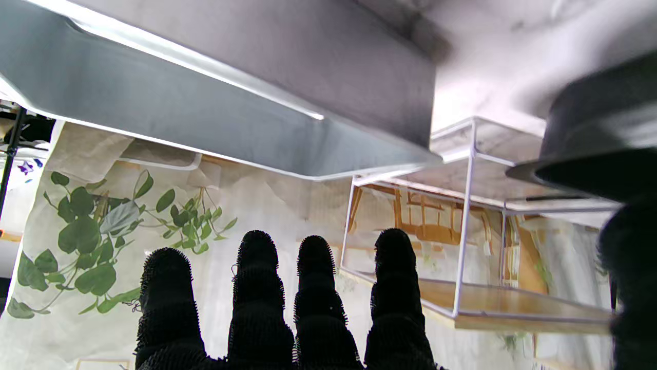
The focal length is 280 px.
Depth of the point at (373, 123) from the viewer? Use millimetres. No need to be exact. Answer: about 142 mm
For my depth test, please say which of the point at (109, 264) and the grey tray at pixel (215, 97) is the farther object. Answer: the point at (109, 264)
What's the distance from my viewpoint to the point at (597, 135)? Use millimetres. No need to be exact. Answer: about 154 mm
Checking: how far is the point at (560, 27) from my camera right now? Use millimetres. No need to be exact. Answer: about 141 mm
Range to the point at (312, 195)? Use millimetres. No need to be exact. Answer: about 771 mm
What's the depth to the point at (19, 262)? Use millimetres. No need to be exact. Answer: about 535 mm
